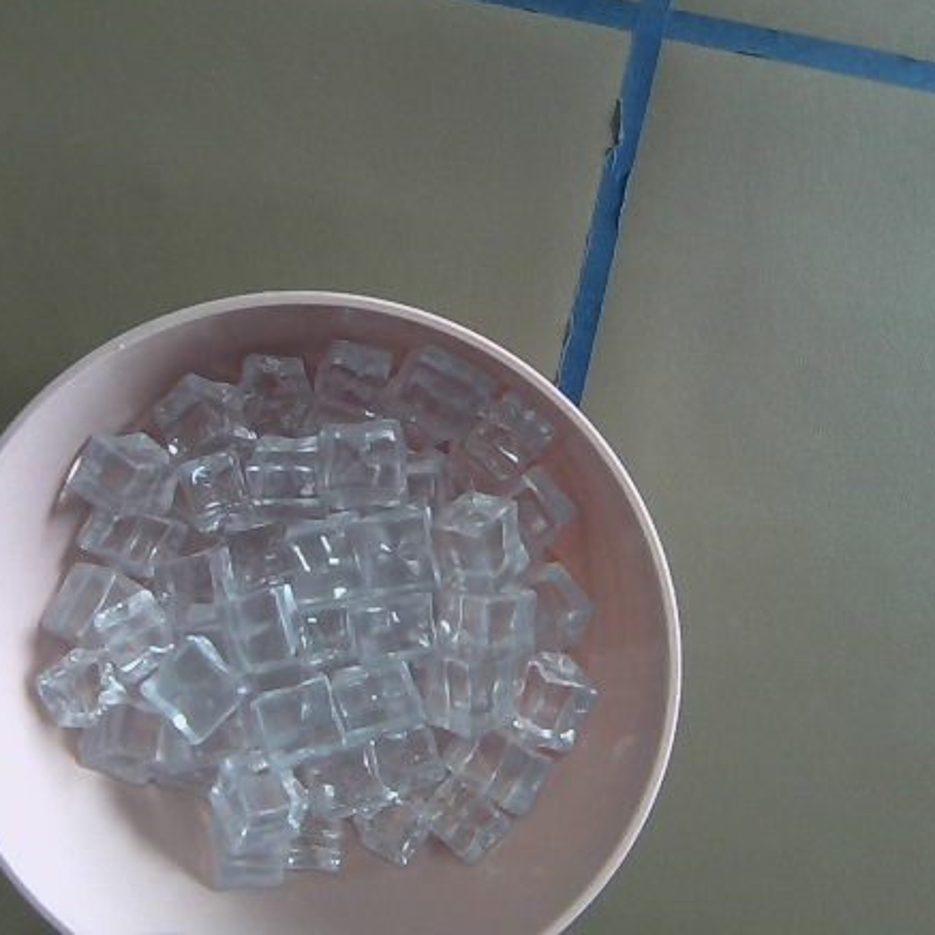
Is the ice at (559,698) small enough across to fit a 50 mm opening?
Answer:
Yes.
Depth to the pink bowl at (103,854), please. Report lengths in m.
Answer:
0.303 m.
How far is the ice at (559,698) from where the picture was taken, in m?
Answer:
0.310 m.
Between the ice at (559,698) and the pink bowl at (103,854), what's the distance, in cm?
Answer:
14.8 cm.
